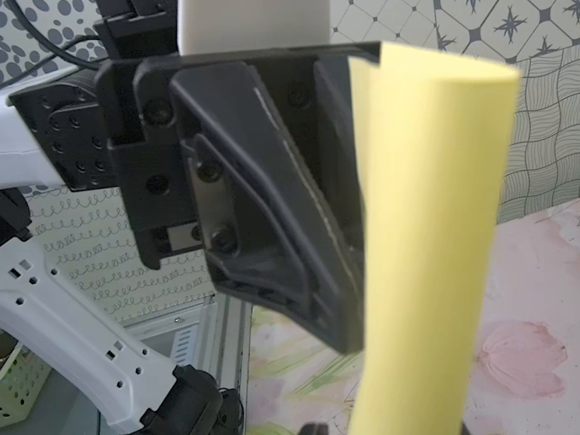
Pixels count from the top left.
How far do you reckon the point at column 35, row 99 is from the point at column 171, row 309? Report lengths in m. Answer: Approx. 0.626 m.
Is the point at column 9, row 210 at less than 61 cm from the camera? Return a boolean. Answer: True
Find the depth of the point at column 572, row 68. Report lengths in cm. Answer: Approx. 62.8 cm.
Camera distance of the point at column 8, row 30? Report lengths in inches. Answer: Approx. 23.8 in.
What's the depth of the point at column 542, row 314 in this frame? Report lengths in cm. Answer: Approx. 54.7 cm.
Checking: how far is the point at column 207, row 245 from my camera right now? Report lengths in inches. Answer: Approx. 5.2 in.
